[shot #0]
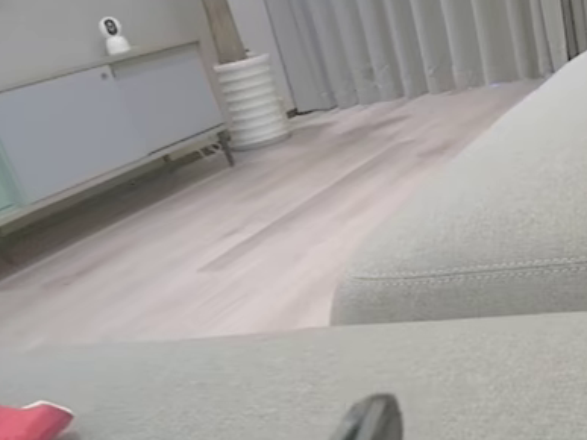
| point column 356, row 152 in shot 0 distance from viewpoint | 3.0 m |
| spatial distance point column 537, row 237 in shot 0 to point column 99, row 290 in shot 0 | 1.7 m |
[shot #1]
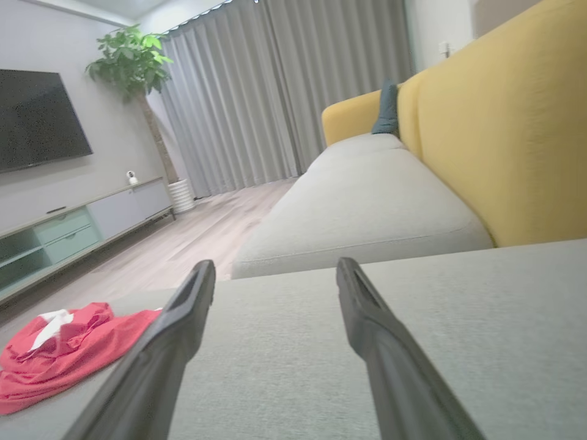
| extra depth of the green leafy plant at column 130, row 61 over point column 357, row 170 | 1.9 m |
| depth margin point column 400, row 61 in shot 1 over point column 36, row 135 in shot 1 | 1.1 m |
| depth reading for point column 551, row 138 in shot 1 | 0.5 m |
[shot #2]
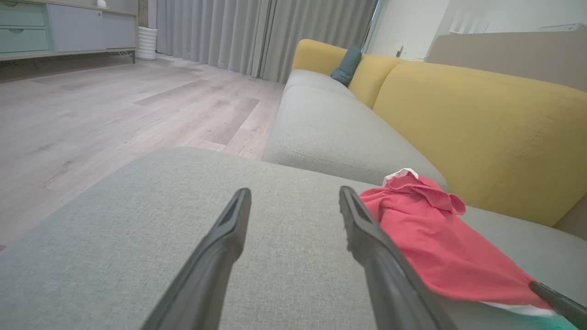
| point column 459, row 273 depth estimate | 0.2 m |
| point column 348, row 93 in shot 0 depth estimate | 4.2 m |
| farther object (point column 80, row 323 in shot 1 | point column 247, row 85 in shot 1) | Point column 247, row 85 in shot 1 |
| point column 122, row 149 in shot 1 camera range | 3.2 m |
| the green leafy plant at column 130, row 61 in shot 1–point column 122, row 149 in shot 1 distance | 0.9 m |
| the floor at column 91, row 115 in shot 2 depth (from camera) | 1.2 m |
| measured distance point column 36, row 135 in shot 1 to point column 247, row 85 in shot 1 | 2.3 m |
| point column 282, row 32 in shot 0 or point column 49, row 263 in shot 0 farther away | Point column 282, row 32 in shot 0 |
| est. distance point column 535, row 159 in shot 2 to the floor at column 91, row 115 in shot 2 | 1.9 m |
